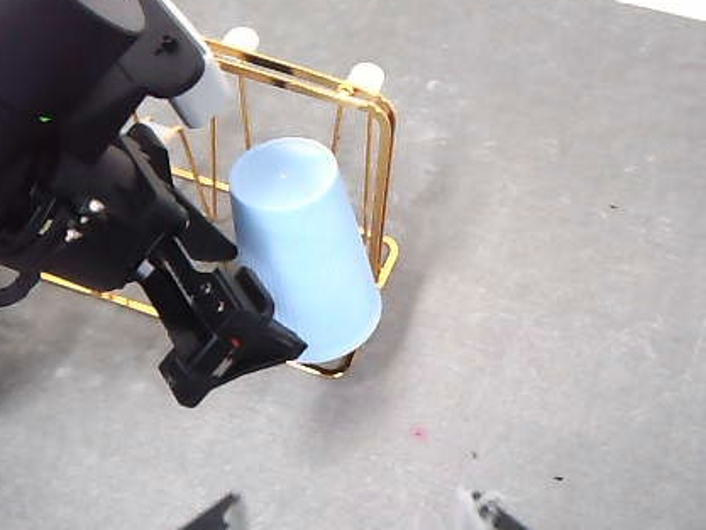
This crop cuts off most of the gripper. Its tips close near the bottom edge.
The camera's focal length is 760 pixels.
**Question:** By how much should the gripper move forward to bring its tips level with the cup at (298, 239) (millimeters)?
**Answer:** 257 millimetres more.

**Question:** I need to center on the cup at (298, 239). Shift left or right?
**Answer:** From what I can see, left.

